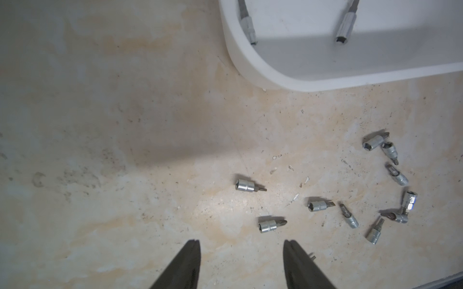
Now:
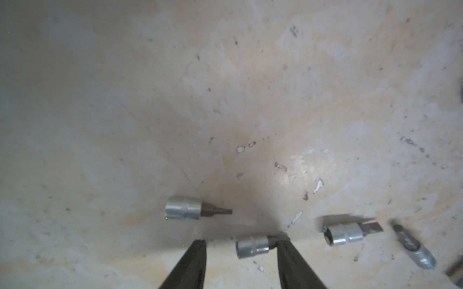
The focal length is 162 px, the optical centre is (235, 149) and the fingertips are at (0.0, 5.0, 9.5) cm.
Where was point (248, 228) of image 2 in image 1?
[272, 202]
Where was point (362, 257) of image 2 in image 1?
[325, 224]
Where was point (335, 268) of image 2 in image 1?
[312, 230]
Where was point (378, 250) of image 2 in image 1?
[333, 220]
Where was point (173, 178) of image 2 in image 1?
[240, 169]
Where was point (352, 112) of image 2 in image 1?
[322, 146]
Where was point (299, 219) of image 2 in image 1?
[296, 198]
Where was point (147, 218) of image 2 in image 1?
[220, 191]
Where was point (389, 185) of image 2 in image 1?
[337, 182]
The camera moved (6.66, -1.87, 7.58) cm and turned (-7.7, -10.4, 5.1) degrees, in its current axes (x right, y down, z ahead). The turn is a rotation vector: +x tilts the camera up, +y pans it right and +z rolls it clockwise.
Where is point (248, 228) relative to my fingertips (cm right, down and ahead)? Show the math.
Match in image 1: (272, 202)
Lens distortion: small
Without the rotation = (272, 202) rotated by (7.7, 10.4, -5.1) degrees = (307, 176)
Parallax in x = 307 - 248 = 59 px
Pixels from centre = 307 - 235 = 72 px
Depth = (focal length · move right - pixels from centre · move ahead) / parallax = (162 · 6.66 - 72 · 7.58) / 59 = (1078.92 - 545.76) / 59 = 533.16 / 59 = 9.0 cm
Right of the camera ≈ 0.8 cm
Down from the camera ≈ 4.1 cm
From the fingertips = (right, down, depth) - fingertips = (0.8, 4.1, 9.0) - (0.0, 5.0, 9.5) = (0.8, -0.9, -0.5) cm
If I closed now, would that point be between the fingertips? maybe
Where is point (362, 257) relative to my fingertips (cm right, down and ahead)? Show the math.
Match in image 1: (325, 224)
Lens distortion: small
Without the rotation = (325, 224) rotated by (7.7, 10.4, -5.1) degrees = (368, 197)
Parallax in y = 197 - 257 = -60 px
Pixels from centre = 197 - 149 = 48 px
Depth = (focal length · move down - pixels from centre · move ahead) / parallax = (162 · (-1.87) - 48 · 7.58) / (-60) = (-302.94 - 363.84) / (-60) = -666.78 / (-60) = 11.1 cm
Right of the camera ≈ 8.8 cm
Down from the camera ≈ 6.9 cm
From the fingertips = (right, down, depth) - fingertips = (8.8, 6.9, 11.1) - (0.0, 5.0, 9.5) = (8.8, 1.9, 1.6) cm
If I closed now, would that point be between the fingertips? no
